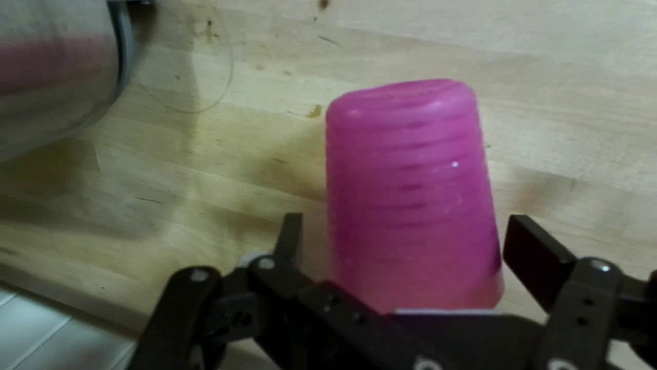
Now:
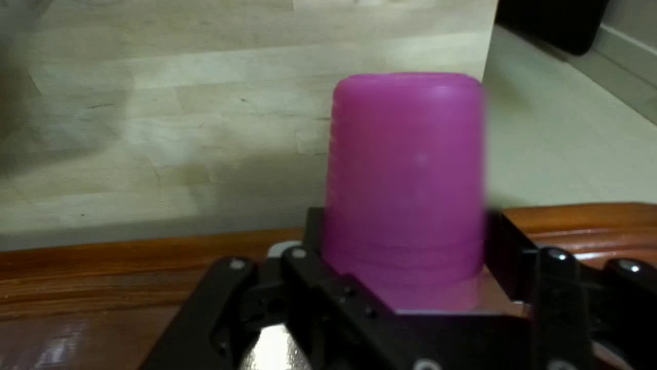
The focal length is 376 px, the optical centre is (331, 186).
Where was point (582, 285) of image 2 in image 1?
on the gripper
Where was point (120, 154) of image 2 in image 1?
[154, 249]
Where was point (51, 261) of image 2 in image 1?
moved
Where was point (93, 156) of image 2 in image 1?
[128, 241]
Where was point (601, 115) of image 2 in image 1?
out of view
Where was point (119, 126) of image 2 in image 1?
[161, 225]
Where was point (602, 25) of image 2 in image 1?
out of view
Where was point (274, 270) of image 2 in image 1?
on the gripper
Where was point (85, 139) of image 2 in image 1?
[126, 224]
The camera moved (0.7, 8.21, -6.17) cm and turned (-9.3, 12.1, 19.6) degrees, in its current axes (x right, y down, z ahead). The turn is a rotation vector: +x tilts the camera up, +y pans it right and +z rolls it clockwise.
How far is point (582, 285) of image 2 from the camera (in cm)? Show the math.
In image 1: it moves with the camera, so can't triangulate
Depth ≈ 9.8 cm
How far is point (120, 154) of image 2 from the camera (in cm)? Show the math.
In image 1: (154, 249)
Lens distortion: small
Without the rotation = (154, 249) rotated by (9.3, -12.1, -19.6) degrees = (79, 267)
Shift in y = 267 - 154 = 113 px
Pixels from centre = 267 - 186 = 81 px
Depth = (focal length · move down - pixels from centre · move ahead) / shift = (376 · 8.21 - 81 · (-6.17)) / 113 = (3086.96 - (-499.77)) / 113 = 3586.73 / 113 = 31.7 cm
